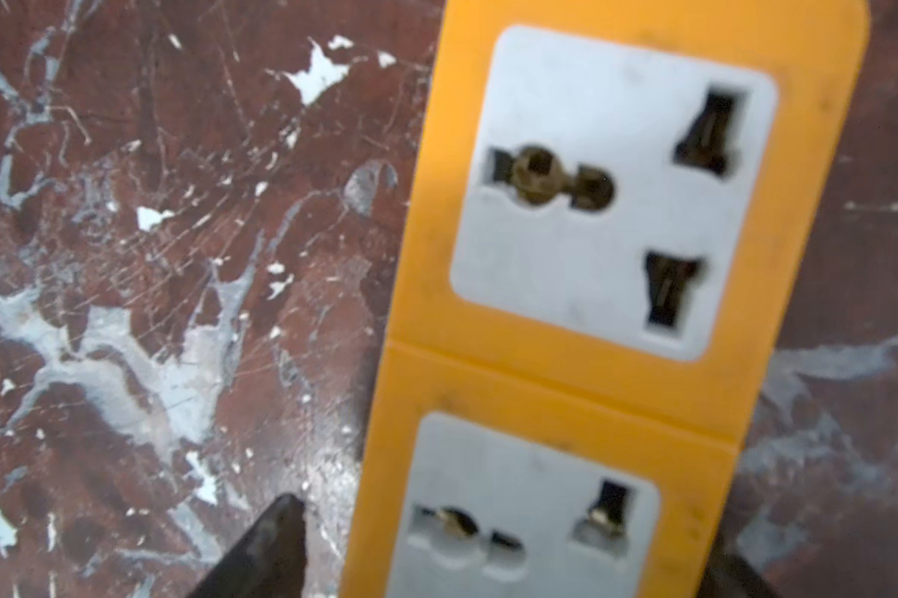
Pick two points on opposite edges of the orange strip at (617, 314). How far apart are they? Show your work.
Actual size ~ 4.9 cm
Endpoints: (397, 274), (774, 344)
Apparent size = sqrt((774 - 397)**2 + (344 - 274)**2) = 383 px
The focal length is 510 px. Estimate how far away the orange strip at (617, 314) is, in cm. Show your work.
Distance = focal length * actual size / apparent size = 510 * 4.9 / 383 = 6.5 cm
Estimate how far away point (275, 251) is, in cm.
10.9
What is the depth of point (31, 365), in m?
0.126
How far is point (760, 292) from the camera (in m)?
0.062
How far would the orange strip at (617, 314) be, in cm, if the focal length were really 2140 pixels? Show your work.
Distance = focal length * actual size / apparent size = 2140 * 4.9 / 383 = 27.4 cm
